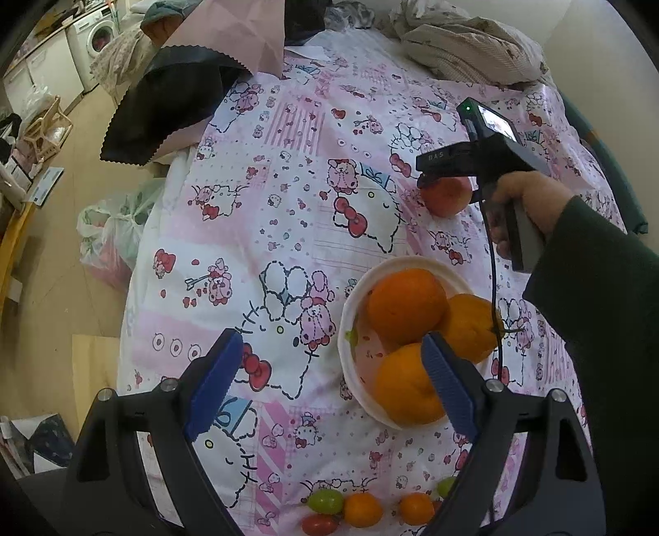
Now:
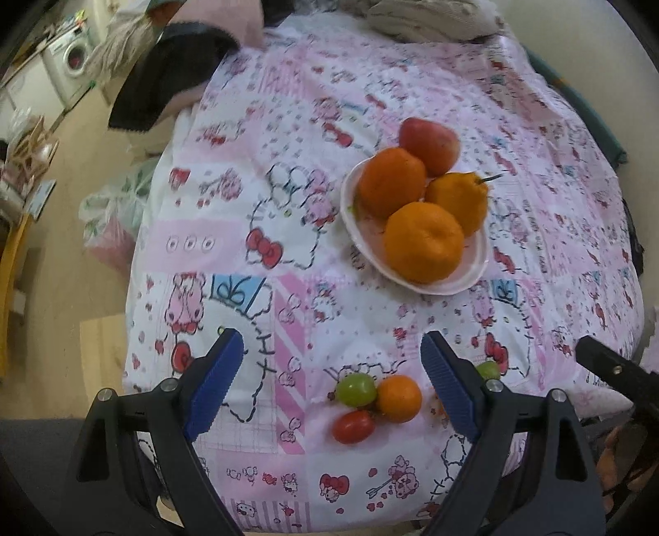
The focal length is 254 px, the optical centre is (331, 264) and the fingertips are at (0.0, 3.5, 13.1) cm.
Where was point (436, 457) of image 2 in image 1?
out of view
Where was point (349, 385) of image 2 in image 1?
[320, 499]
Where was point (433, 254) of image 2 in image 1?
[418, 411]
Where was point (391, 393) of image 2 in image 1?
[355, 511]
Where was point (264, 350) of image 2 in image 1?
[247, 466]
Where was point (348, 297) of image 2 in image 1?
[331, 425]
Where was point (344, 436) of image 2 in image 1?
[311, 530]
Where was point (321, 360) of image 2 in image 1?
[298, 476]
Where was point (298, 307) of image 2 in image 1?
[281, 435]
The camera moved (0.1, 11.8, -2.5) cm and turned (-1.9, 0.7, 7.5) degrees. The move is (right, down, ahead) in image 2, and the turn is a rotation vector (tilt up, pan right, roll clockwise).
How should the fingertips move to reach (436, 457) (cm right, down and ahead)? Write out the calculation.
In image 1: out of view, so can't triangulate
Depth by eye ≈ 18.4 cm
Right of the camera ≈ 10.6 cm
Down from the camera ≈ 19.4 cm
Offset = (right, down, depth) - fingertips = (10.6, 19.4, 18.4) - (0.0, 3.5, 13.1) = (10.6, 15.9, 5.3) cm
Between the fingers? no
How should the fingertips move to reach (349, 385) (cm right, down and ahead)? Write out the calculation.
In image 1: (320, 499)
Lens distortion: too large to triangulate
Depth by eye ≈ 19.3 cm
Right of the camera ≈ 1.5 cm
Down from the camera ≈ 10.0 cm
Offset = (right, down, depth) - fingertips = (1.5, 10.0, 19.3) - (0.0, 3.5, 13.1) = (1.5, 6.5, 6.2) cm
Between the fingers? no
